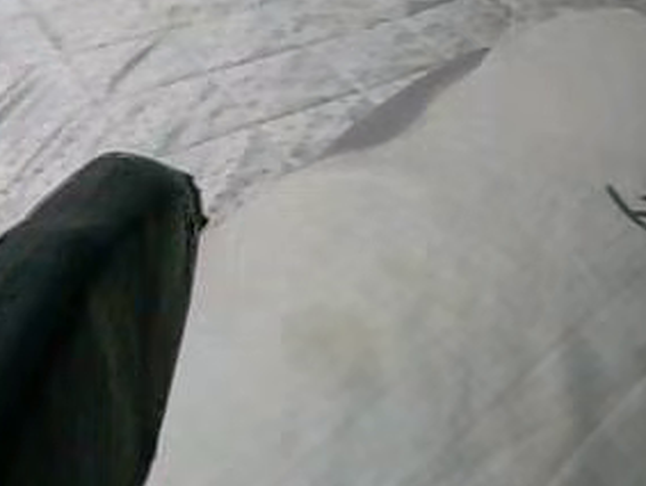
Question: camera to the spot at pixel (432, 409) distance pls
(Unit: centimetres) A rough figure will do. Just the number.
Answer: 34

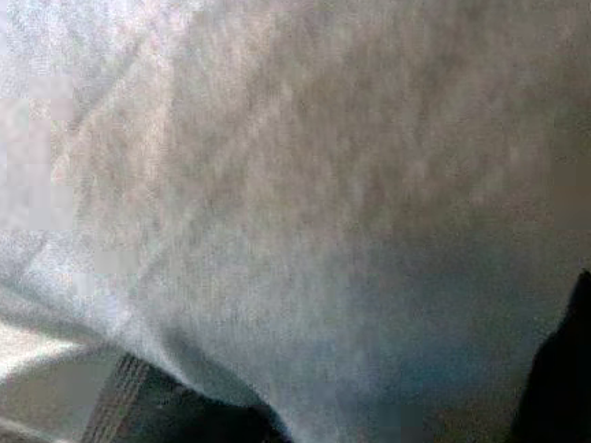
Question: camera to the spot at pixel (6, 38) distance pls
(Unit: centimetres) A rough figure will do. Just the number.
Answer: 6

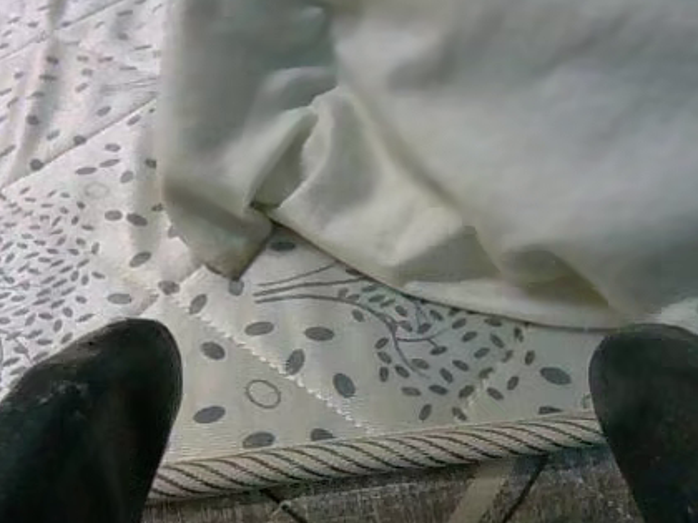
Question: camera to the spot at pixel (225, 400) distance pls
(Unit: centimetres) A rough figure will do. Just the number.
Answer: 19

